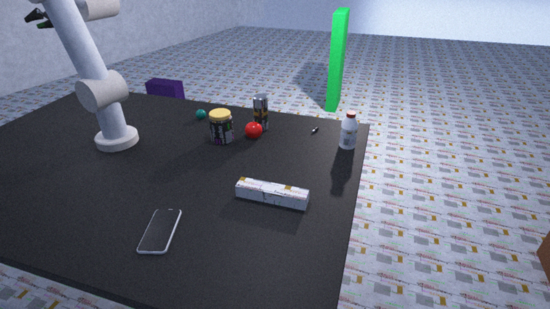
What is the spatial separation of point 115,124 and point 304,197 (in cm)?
68.8

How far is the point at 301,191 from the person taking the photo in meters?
0.880

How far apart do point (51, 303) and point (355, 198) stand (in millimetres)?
1270

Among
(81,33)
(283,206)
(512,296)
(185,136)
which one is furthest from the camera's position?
(512,296)

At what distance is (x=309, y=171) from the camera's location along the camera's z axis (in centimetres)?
101.8

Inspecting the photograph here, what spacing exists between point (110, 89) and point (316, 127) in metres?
0.702

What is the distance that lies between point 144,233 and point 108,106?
48.4 centimetres

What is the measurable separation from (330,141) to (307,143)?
85 millimetres

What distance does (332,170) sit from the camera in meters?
1.025

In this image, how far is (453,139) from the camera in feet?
7.729

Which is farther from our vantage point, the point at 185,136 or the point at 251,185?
the point at 185,136

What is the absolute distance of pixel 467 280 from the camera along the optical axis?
4.556 feet

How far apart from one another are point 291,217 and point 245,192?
0.472ft

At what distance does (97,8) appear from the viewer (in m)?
1.066

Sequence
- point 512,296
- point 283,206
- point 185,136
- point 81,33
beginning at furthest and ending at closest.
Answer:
point 512,296, point 185,136, point 81,33, point 283,206

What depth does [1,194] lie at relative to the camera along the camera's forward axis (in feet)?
3.081

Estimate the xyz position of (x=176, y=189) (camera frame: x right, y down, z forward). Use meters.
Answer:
(-0.284, 0.100, 0.953)

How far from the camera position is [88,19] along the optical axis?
107.1 cm

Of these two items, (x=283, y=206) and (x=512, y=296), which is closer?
(x=283, y=206)

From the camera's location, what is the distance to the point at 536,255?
4.895ft

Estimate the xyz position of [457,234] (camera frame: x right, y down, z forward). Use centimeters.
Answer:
(88.4, 38.8, 160.3)

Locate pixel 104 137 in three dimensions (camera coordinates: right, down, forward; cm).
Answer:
(-57.9, -5.9, 112.6)

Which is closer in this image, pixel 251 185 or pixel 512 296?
pixel 251 185
